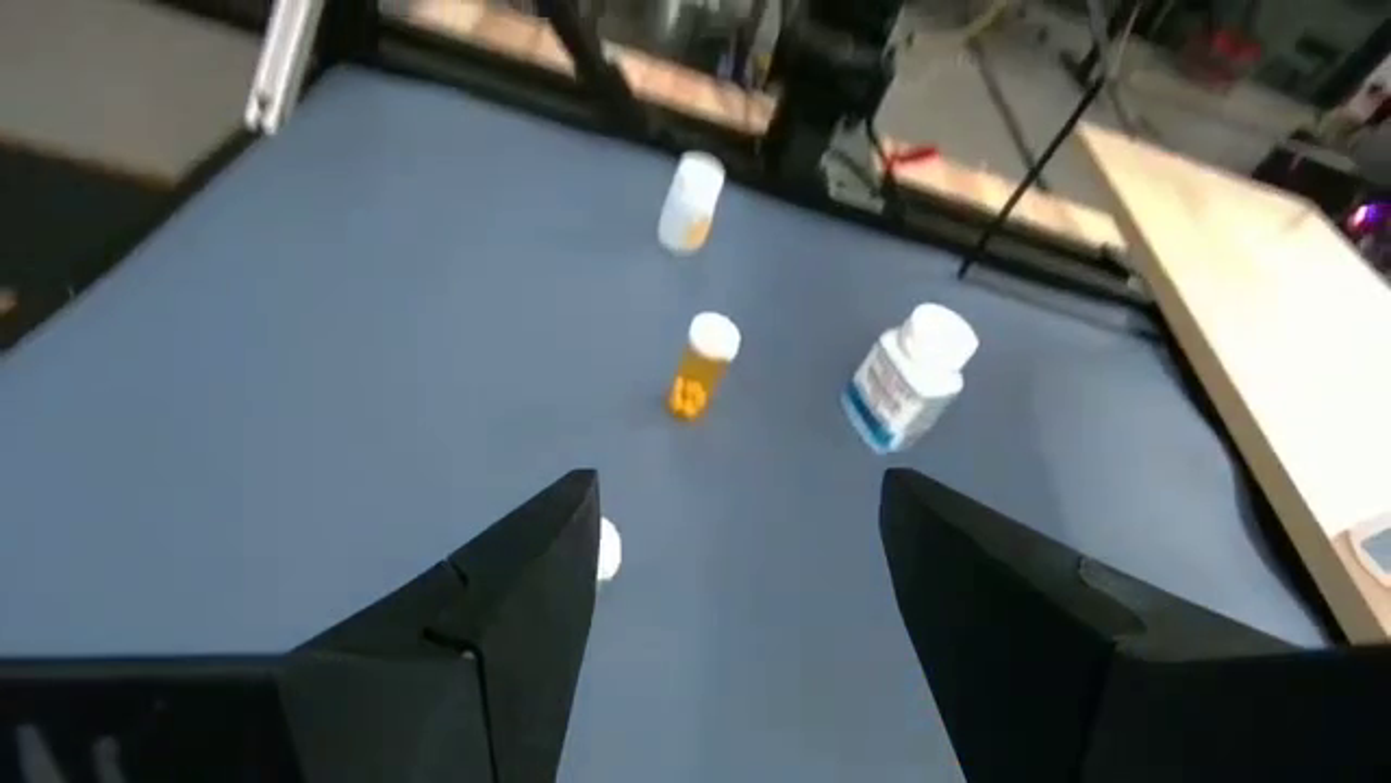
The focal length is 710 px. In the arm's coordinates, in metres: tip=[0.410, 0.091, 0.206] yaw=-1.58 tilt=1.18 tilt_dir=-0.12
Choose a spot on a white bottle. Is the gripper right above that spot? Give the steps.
White bottle: pixel (905, 383)
Spot straight below the gripper: below the picture
Gap right in the picture ≈ 0.153 m
Gap up in the picture ≈ 0.224 m
Picture right, in the arm's axes = (cos(yaw), sin(yaw)) = (cos(-1.58), sin(-1.58)) = (-0.009, -1.000)
Picture up, in the arm's axes = (-sin(yaw), cos(yaw)) = (1.000, -0.009)
Move = gap right · picture right + gap up · picture up = 0.153 · (-0.009, -1.000) + 0.224 · (1.000, -0.009) = (0.223, -0.155) m
Target = tip + move = (0.410, 0.091) + (0.223, -0.155) = (0.633, -0.064) m
Distance to move = √(0.223² + (-0.155)²) = 0.272 m
Lined up (within 0.02 m)? 0.272 ≥ 0.02, so no
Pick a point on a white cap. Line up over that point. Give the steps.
White cap: pixel (940, 340)
Spot straight below the gripper: below the picture
Gap right in the picture ≈ 0.163 m
Gap up in the picture ≈ 0.235 m
Picture right, in the arm's axes = (cos(yaw), sin(yaw)) = (cos(-1.58), sin(-1.58)) = (-0.009, -1.000)
Picture up, in the arm's axes = (-sin(yaw), cos(yaw)) = (1.000, -0.009)
Move = gap right · picture right + gap up · picture up = 0.163 · (-0.009, -1.000) + 0.235 · (1.000, -0.009) = (0.234, -0.165) m
Target = tip + move = (0.410, 0.091) + (0.234, -0.165) = (0.644, -0.074) m
Distance to move = √(0.234² + (-0.165)²) = 0.286 m
Lined up before moving (within 0.02 m)? 0.286 ≥ 0.02, so no
